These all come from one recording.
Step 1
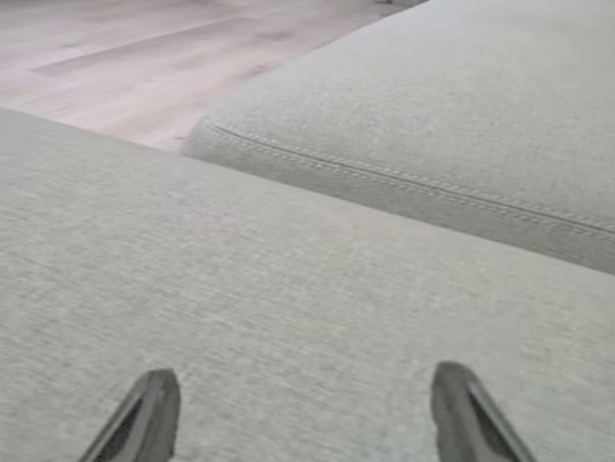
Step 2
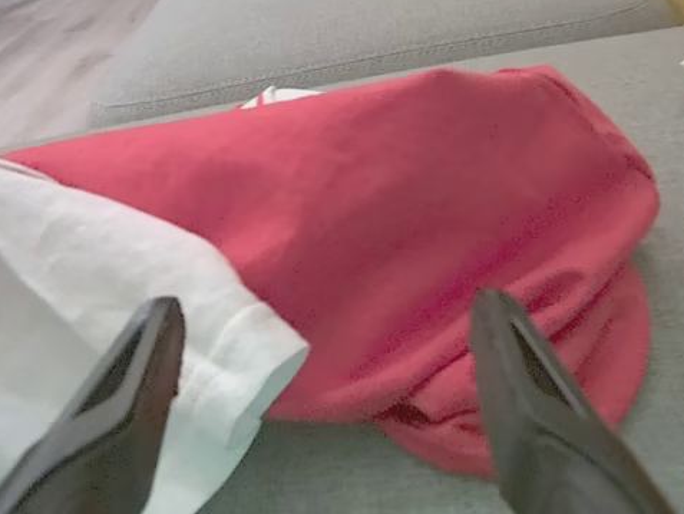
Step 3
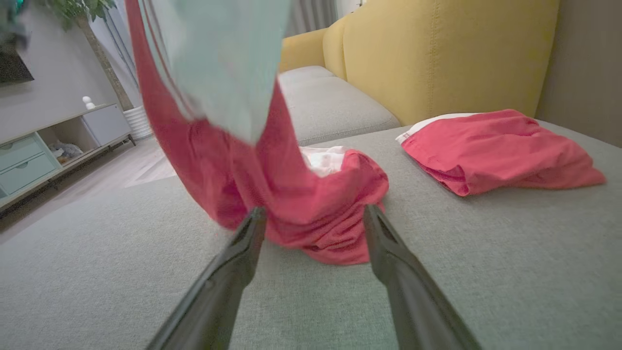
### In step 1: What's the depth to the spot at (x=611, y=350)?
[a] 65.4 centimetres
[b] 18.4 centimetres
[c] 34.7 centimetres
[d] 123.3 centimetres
b

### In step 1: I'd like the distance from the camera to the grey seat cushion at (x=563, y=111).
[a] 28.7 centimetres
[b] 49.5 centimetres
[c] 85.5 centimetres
b

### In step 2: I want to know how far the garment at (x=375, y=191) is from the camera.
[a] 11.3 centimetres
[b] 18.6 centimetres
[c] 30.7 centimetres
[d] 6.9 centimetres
b

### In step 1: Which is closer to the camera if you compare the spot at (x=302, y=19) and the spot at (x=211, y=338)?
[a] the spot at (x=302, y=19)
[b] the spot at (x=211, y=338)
b

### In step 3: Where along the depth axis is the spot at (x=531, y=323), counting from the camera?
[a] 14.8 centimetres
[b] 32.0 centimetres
a

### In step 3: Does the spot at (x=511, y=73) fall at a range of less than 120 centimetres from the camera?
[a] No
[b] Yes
b

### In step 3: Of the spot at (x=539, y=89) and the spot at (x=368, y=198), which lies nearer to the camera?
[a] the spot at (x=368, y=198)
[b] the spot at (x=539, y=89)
a

